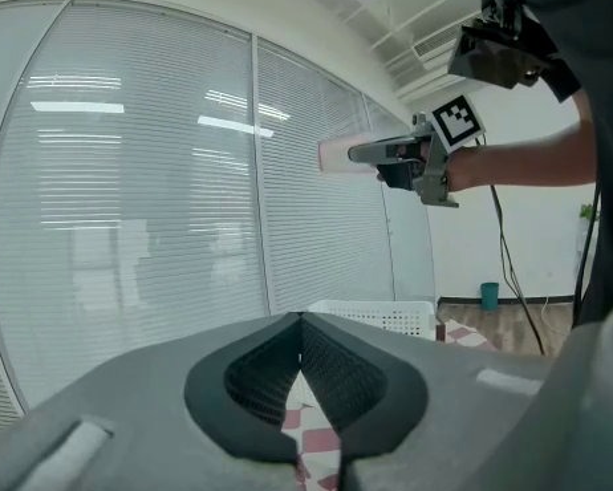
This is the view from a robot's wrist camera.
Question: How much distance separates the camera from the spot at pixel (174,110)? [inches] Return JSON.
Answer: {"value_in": 24.7}

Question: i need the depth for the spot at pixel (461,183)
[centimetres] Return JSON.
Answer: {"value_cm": 24.2}

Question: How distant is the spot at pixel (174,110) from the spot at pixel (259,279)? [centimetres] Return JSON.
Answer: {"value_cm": 81.7}

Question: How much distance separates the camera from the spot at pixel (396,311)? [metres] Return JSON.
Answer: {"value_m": 0.560}

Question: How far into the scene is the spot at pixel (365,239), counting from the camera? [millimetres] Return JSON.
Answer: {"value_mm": 1375}

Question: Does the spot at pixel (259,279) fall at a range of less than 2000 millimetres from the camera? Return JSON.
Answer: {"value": true}

